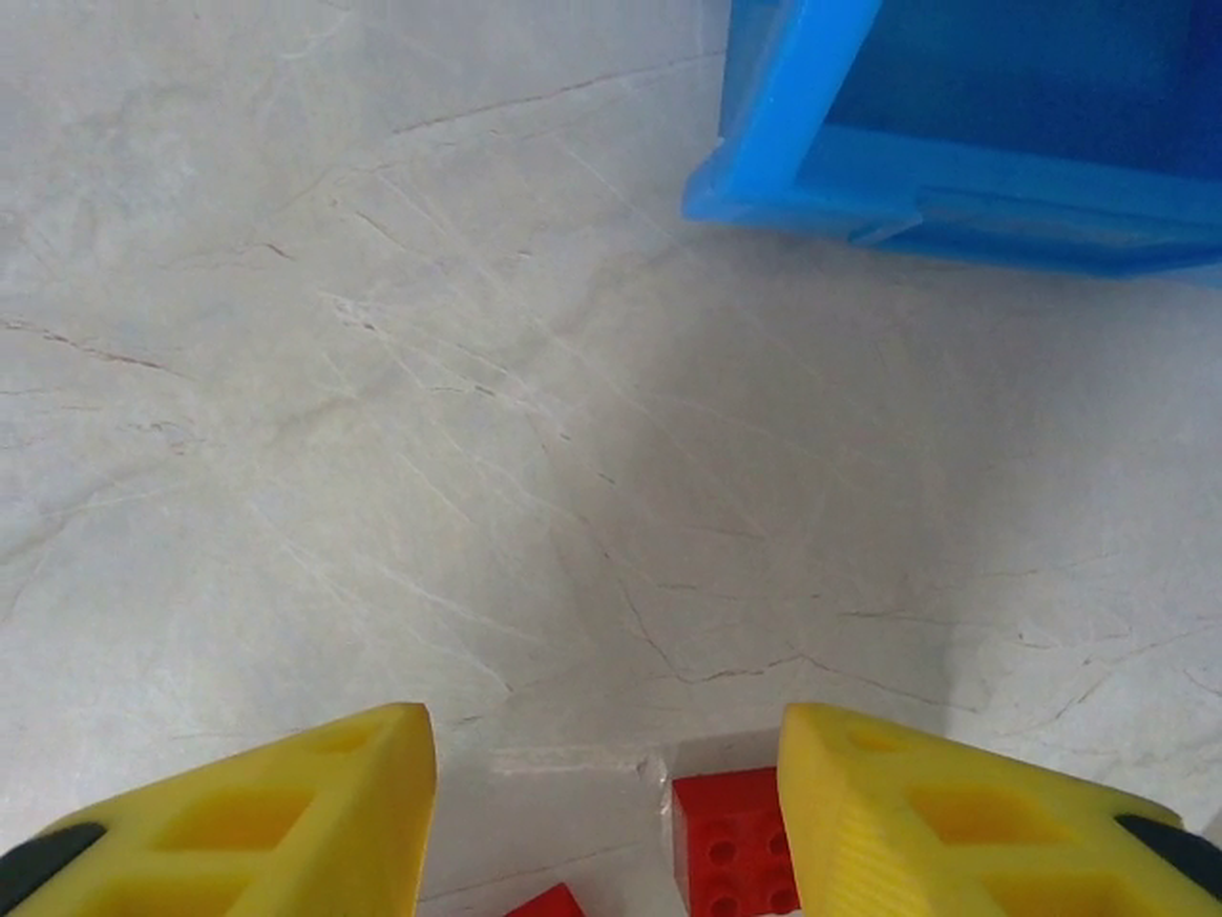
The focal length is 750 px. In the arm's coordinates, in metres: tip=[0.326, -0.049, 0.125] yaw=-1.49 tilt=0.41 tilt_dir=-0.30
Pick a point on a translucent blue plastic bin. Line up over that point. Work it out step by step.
Translucent blue plastic bin: at (1012, 132)
Going straight down, the gripper lands at: (539, 563)
Gap right in the image ~ 0.128 m
Gap up in the image ~ 0.114 m
Image right, in the arm's axes = (cos(yaw), sin(yaw)) = (cos(-1.49), sin(-1.49)) = (0.081, -0.997)
Image up, in the arm's axes = (-sin(yaw), cos(yaw)) = (0.997, 0.081)
Move = gap right * image right + gap up * image up = 0.128 * (0.081, -0.997) + 0.114 * (0.997, 0.081) = (0.124, -0.118) m
Goal = tip + move = (0.326, -0.049) + (0.124, -0.118) = (0.450, -0.167) m
Distance to move = sqrt(0.124**2 + (-0.118)**2) = 0.171 m
Lined up to begin with (within 0.02 m)? 0.171 >= 0.02, so no
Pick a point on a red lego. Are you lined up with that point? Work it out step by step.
Red lego: at (732, 845)
Going straight down, the gripper lands at: (539, 563)
Gap right in the image ~ 0.048 m
Gap up in the image ~ -0.074 m
Image right, in the arm's axes = (cos(yaw), sin(yaw)) = (cos(-1.49), sin(-1.49)) = (0.081, -0.997)
Image up, in the arm's axes = (-sin(yaw), cos(yaw)) = (0.997, 0.081)
Move = gap right * image right + gap up * image up = 0.048 * (0.081, -0.997) + (-0.074) * (0.997, 0.081) = (-0.070, -0.054) m
Goal = tip + move = (0.326, -0.049) + (-0.070, -0.054) = (0.256, -0.103) m
Distance to move = sqrt((-0.070)**2 + (-0.054)**2) = 0.088 m
Lined up (within 0.02 m)? 0.088 >= 0.02, so no
